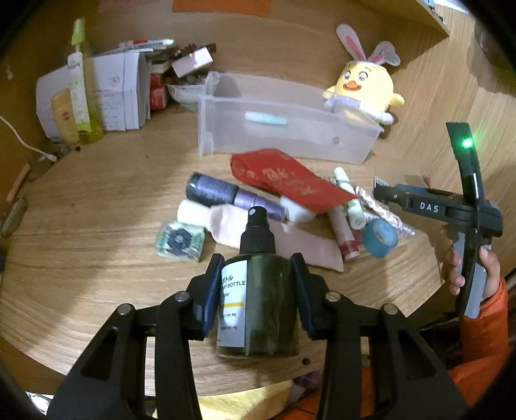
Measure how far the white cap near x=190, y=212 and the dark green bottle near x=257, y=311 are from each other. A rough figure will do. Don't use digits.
Ten centimetres
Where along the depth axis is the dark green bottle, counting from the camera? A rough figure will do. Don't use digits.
Eight centimetres
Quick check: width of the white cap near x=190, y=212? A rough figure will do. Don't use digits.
Two centimetres
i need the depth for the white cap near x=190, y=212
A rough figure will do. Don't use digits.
Fifteen centimetres
